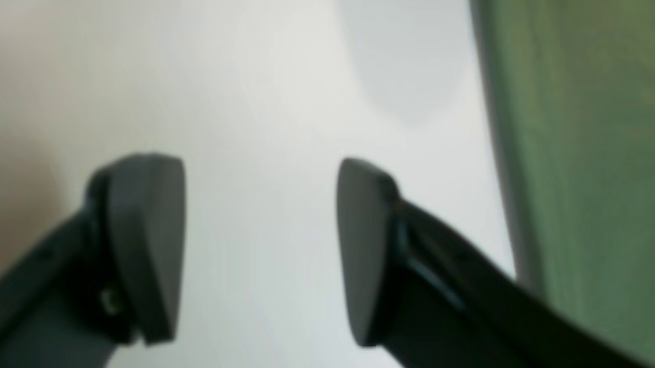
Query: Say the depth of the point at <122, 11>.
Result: 0.238 meters
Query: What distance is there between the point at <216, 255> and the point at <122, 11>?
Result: 0.144 meters
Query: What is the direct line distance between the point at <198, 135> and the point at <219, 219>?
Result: 0.046 meters
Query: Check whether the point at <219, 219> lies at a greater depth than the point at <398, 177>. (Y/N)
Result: N
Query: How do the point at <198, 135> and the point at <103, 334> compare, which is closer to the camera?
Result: the point at <103, 334>
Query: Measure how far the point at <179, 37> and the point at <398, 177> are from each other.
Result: 0.146 meters
